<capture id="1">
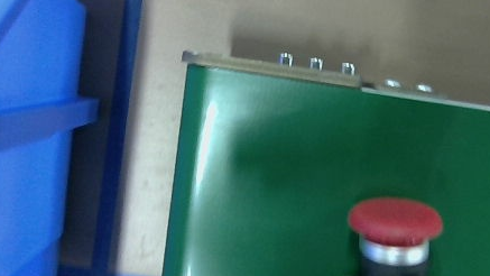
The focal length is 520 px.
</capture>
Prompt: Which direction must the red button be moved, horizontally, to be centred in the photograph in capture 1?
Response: left

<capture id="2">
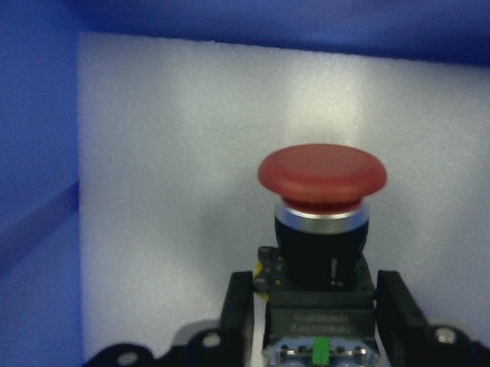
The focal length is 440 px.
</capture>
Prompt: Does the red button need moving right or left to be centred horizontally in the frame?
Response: left

